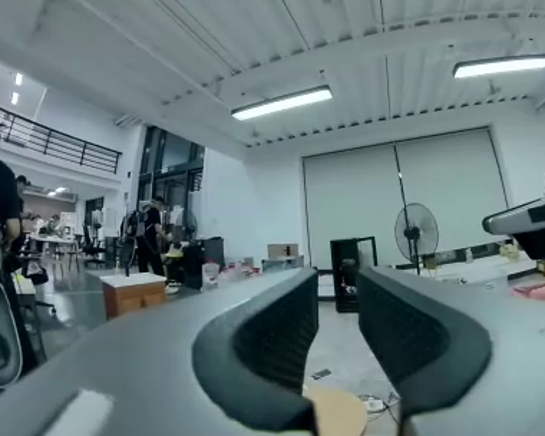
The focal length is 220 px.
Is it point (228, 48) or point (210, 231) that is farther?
point (210, 231)

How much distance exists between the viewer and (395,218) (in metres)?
3.30

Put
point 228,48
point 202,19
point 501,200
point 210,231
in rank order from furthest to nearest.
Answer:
point 210,231, point 501,200, point 228,48, point 202,19

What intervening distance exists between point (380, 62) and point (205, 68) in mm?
1952

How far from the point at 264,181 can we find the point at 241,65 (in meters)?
2.57

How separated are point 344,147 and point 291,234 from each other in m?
1.89

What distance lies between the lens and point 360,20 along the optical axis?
1240 millimetres

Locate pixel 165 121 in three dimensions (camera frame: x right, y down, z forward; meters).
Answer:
(-1.568, -1.261, 2.872)

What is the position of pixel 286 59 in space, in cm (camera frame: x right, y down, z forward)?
(4.7, -156.4, 181.7)

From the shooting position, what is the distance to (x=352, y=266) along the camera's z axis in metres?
3.09

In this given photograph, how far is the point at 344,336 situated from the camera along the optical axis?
7.757 ft

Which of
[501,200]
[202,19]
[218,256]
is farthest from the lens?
[218,256]

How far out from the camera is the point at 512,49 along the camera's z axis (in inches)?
36.52

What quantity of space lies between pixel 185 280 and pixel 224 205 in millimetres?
1684

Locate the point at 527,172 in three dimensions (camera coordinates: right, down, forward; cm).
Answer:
(408.4, -49.3, 191.0)

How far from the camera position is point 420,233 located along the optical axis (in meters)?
2.54

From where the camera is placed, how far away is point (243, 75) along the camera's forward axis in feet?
6.87

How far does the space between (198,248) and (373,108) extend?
381.6cm

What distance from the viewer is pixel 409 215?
2.57 metres

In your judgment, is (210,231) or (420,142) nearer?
(420,142)

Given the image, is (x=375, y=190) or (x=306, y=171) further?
(x=306, y=171)

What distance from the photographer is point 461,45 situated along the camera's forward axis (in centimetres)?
118.0

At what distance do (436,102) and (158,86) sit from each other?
4.01 meters
